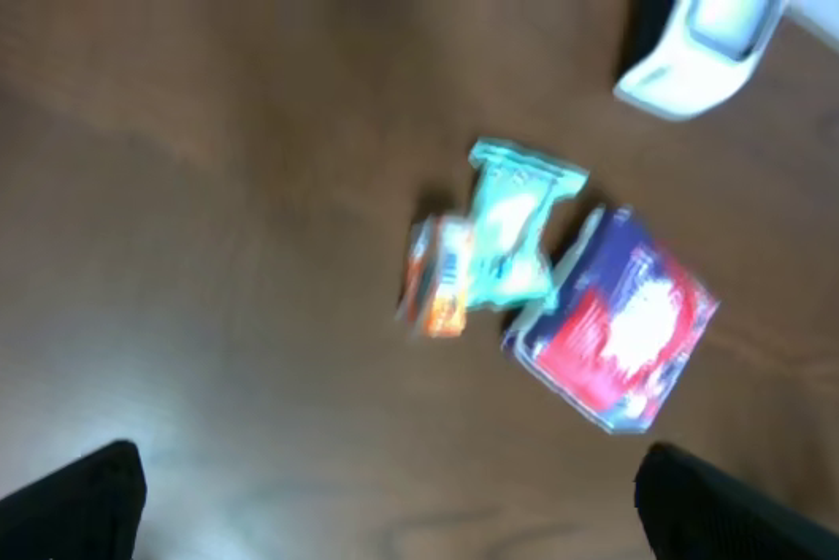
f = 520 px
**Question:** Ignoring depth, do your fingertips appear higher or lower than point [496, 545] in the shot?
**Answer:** higher

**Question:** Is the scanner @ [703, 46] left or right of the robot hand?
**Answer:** right

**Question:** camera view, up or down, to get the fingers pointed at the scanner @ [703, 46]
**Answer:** up

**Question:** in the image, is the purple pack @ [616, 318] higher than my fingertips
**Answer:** yes

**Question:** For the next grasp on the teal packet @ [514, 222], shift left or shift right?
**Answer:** right

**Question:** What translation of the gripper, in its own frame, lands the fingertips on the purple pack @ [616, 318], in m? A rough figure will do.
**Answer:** right: 0.16 m, down: 0.11 m and forward: 0.25 m

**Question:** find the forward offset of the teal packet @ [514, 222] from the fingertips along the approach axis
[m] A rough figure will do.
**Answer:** 0.28 m

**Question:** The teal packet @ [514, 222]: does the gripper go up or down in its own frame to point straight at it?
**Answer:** down

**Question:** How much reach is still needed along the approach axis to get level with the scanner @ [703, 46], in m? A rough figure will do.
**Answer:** 0.36 m

